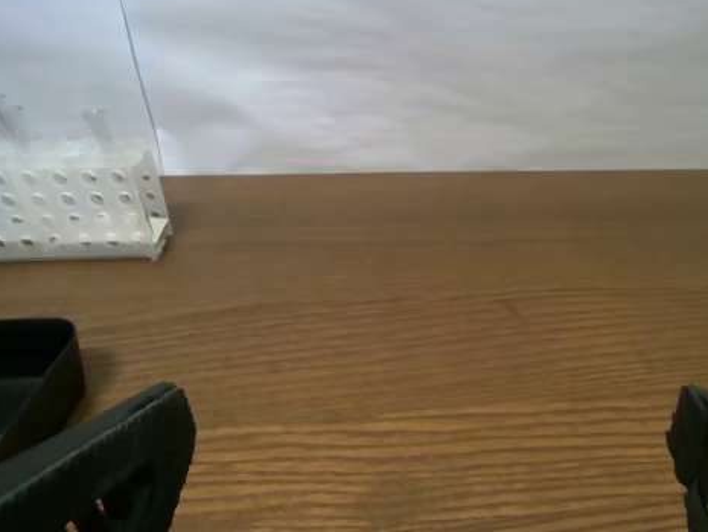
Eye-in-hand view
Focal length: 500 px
1. Determine if the end effector, advanced 40 centimetres along its pointing direction, would still be short of the tray located at x=8, y=371.
No
2. Sideways, where's the tray located at x=8, y=371 compared to the fingertips? Roughly is fine.
Left: 27 centimetres
3. Please say if the rack located at x=51, y=212 is on the left or right of the tool.
Left
4. remaining TCP advance to the rack located at x=51, y=212? Roughly is fine.
29 centimetres
